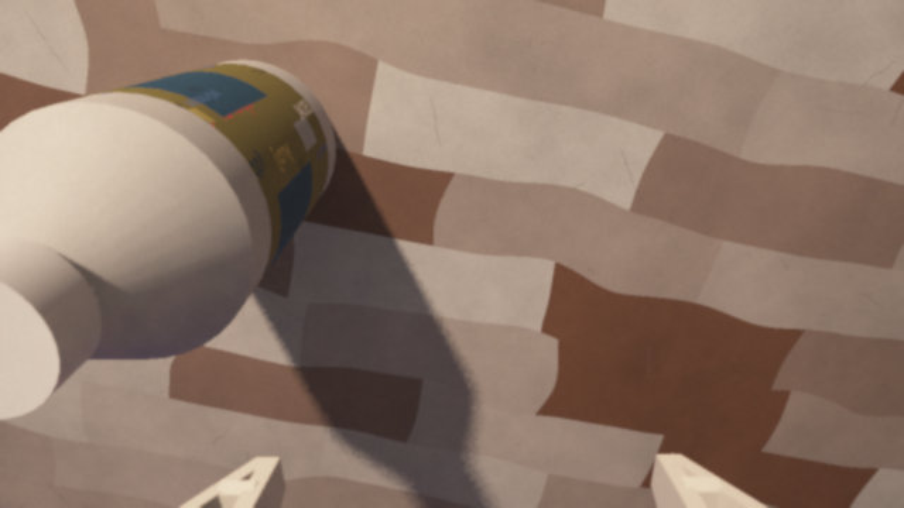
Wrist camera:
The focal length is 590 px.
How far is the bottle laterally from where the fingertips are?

6.5 cm to the left to line up with the bottle.

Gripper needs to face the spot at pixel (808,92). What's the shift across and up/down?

13.3 cm to the right and 4.8 cm up, roughly.

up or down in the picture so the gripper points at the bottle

Direction: up.

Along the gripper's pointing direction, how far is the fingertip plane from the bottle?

2.3 cm or so.

